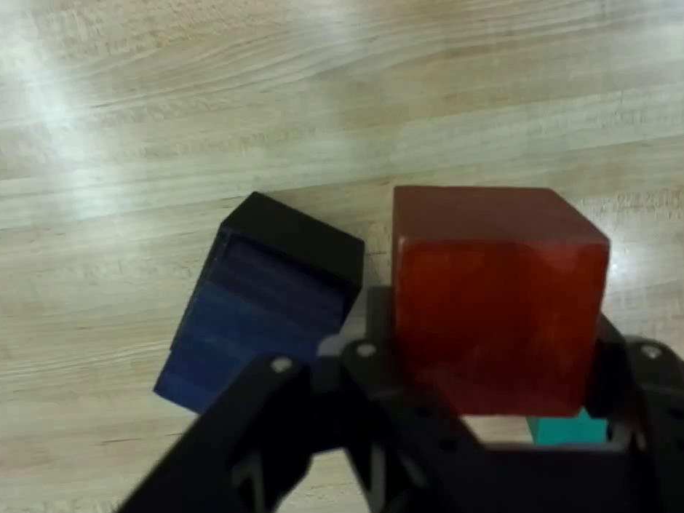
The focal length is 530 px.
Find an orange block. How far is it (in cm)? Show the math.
Position in the image: (500, 255)
Endpoints: (393, 298), (600, 303)
Size in pixels = √((600 − 393)² + (303 − 298)²) = 207 px
Actual size ≈ 4.9 cm
Distance from the camera = focal length × actual size ÷ size in pixels = 530 × 4.9 ÷ 207 = 12.5 cm
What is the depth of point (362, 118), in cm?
27.2
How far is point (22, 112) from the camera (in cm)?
27.6
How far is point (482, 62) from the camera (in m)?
0.263
